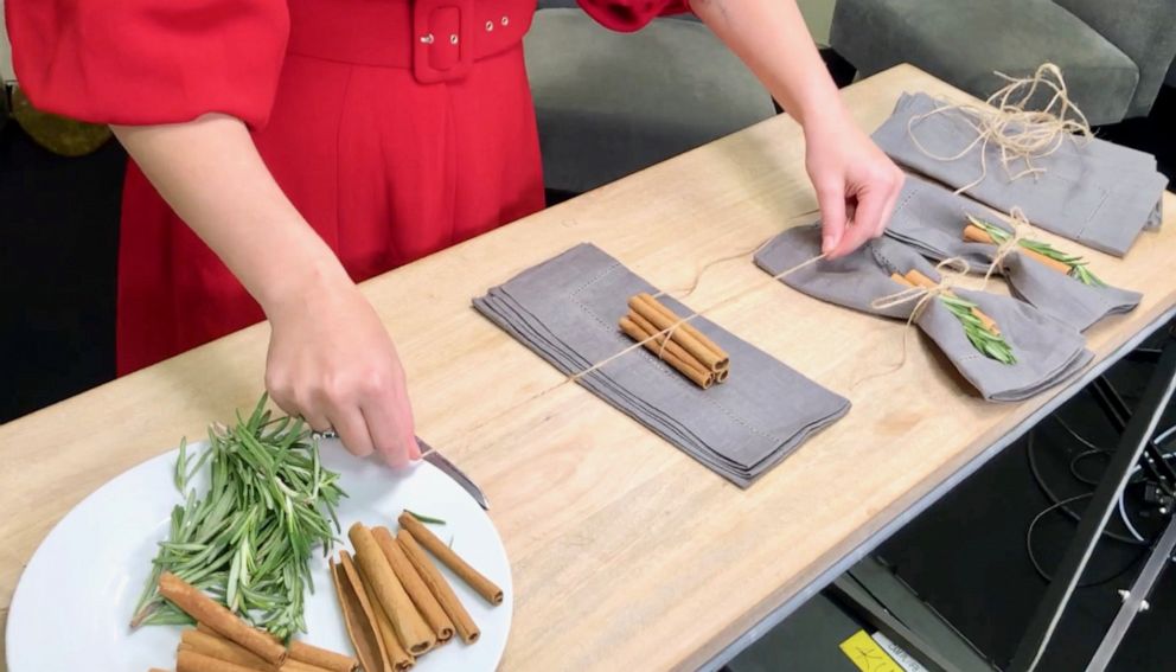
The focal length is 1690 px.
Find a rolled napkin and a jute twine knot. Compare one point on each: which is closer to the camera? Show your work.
Rolled napkin: pixel (647, 383), depth ≈ 110.7 cm
Jute twine knot: pixel (1016, 125), depth ≈ 140.2 cm
Depths: 110.7 < 140.2
Closer to the camera: rolled napkin
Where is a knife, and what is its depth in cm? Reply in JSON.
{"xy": [440, 465], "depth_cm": 102.8}
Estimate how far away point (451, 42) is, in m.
1.173
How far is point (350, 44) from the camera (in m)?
1.152
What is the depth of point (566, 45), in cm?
202.1
